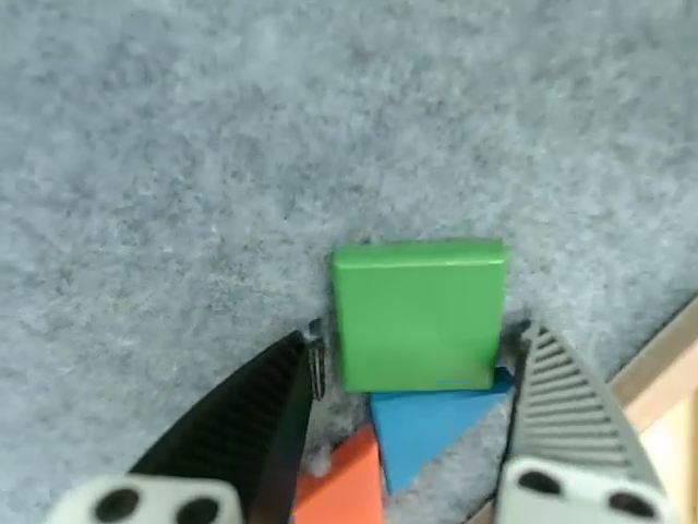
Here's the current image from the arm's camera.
Question: What is the distance between the camera and the surface at (121, 459) (meters)?
Answer: 0.137

Question: Work out how far the surface at (376, 219) is from the camera's viewpoint. Answer in meters.
Answer: 0.103

Question: Less than 0.08 m from the camera: is that where the surface at (529, 317) is?
Answer: nope

